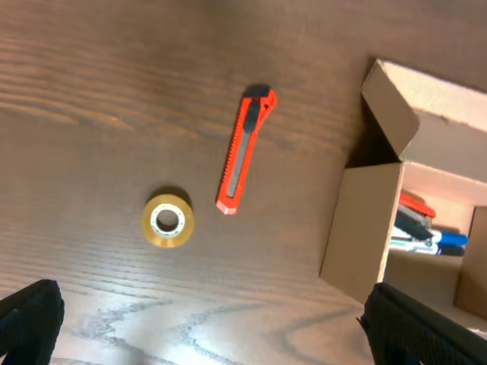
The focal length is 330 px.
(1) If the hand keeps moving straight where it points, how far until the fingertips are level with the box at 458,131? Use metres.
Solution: 0.307
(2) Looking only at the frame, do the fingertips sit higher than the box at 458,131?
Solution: no
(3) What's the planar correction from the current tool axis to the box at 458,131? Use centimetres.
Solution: 29.5 right and 4.4 down
